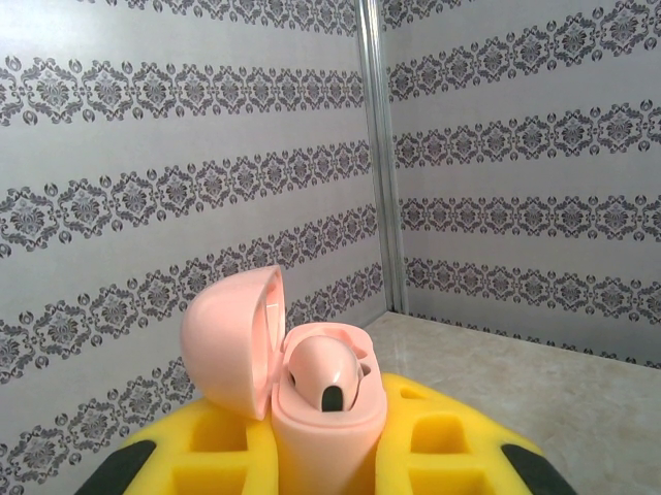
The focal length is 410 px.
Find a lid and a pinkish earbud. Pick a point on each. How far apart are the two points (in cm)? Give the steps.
Lid: pixel (232, 327), depth ≈ 6.6 cm
Pinkish earbud: pixel (324, 366), depth ≈ 6.9 cm
Difference in the image plane ≈ 1.7 cm
Depth difference = 6.9 - 6.6 = 0.3 cm
Straight-line distance = √(difference in the image plane² + depth difference²) = √(1.7² + 0.3²) = 1.7 cm
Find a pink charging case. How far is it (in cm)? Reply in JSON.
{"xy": [238, 351], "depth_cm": 6.4}
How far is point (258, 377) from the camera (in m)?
0.068
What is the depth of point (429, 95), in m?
0.770
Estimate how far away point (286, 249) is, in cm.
71.9
